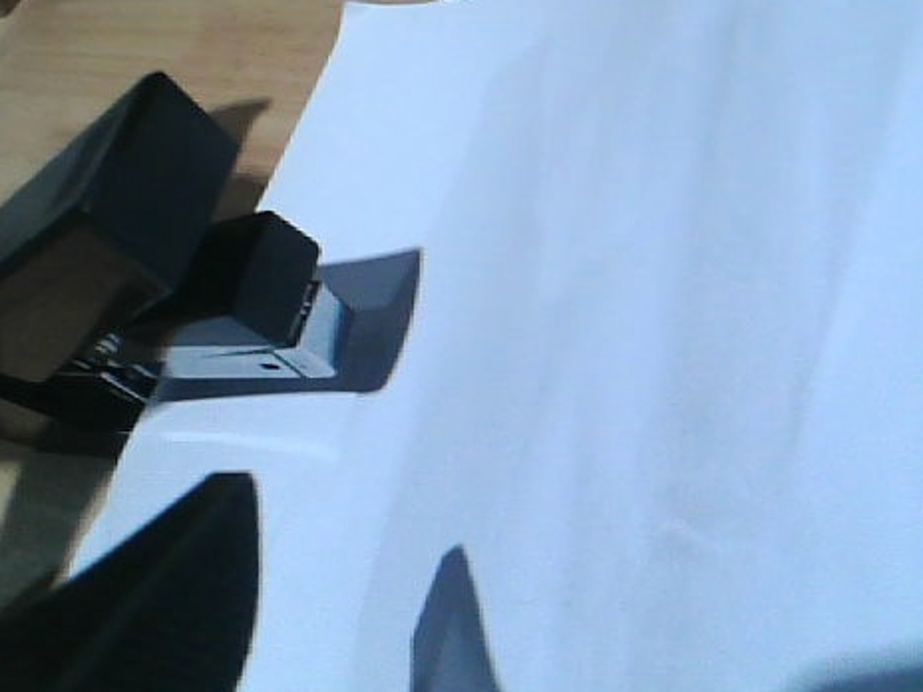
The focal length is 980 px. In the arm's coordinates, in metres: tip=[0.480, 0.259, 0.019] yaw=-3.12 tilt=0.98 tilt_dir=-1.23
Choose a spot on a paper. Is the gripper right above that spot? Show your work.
Paper: pixel (727, 172)
Going straight down, the gripper lands at: (627, 594)
Gap right in the image ~ 0.022 m
Gap up in the image ~ 0.066 m
Image right, in the arm's axes = (cos(yaw), sin(yaw)) = (cos(-3.12), sin(-3.12)) = (-1.000, -0.022)
Image up, in the arm's axes = (-sin(yaw), cos(yaw)) = (0.022, -1.000)
Move = gap right * image right + gap up * image up = 0.022 * (-1.000, -0.022) + 0.066 * (0.022, -1.000) = (-0.021, -0.066) m
Target = tip + move = (0.480, 0.259) + (-0.021, -0.066) = (0.459, 0.193) m
Distance to move = sqrt((-0.021)**2 + (-0.066)**2) = 0.069 m
Lined up (within 0.02 m)? 0.069 >= 0.02, so no
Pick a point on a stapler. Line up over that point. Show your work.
Stapler: pixel (98, 297)
Going straight down, the gripper lands at: (627, 594)
Gap right in the image ~ -0.083 m
Gap up in the image ~ 0.050 m
Image right, in the arm's axes = (cos(yaw), sin(yaw)) = (cos(-3.12), sin(-3.12)) = (-1.000, -0.022)
Image up, in the arm's axes = (-sin(yaw), cos(yaw)) = (0.022, -1.000)
Move = gap right * image right + gap up * image up = -0.083 * (-1.000, -0.022) + 0.050 * (0.022, -1.000) = (0.084, -0.048) m
Target = tip + move = (0.480, 0.259) + (0.084, -0.048) = (0.564, 0.211) m
Distance to move = sqrt(0.084**2 + (-0.048)**2) = 0.097 m
Lined up to begin with (within 0.02 m)? 0.097 >= 0.02, so no
